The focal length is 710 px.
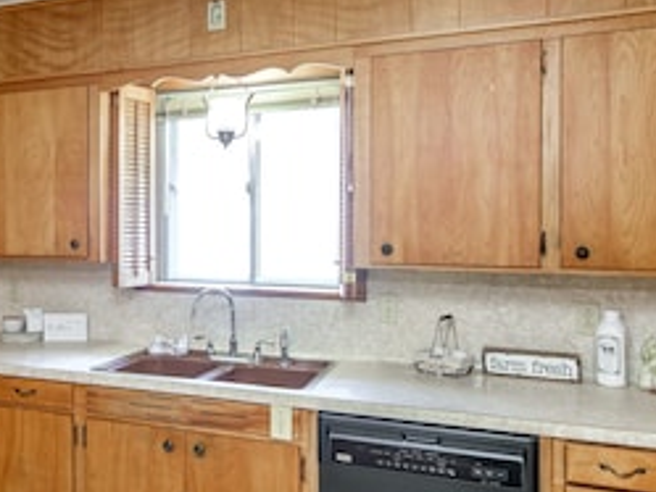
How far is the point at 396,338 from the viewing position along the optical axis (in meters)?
3.06

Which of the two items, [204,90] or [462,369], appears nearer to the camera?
[462,369]

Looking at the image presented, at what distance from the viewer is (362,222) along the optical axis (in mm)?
2841

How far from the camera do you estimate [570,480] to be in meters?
2.30

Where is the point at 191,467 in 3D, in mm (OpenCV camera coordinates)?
(-528, 837, 2589)

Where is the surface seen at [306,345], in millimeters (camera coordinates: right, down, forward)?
(-120, 443, 3145)

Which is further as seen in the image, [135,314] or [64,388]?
[135,314]

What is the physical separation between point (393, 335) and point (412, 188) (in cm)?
65

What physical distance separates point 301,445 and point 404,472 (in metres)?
0.35

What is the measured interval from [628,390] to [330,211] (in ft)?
4.30

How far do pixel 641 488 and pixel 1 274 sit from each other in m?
3.00

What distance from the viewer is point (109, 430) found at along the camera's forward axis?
105 inches

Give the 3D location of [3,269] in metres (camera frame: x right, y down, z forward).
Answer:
(-1.77, 0.13, 3.56)

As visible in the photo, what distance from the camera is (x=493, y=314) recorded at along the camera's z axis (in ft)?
9.80

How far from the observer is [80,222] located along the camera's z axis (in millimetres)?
3134

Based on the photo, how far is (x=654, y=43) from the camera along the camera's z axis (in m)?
2.62

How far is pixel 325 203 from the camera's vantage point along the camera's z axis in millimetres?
3245

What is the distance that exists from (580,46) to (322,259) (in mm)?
1283

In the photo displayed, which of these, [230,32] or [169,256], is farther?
[169,256]

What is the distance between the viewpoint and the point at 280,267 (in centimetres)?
333

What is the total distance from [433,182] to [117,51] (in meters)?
1.49
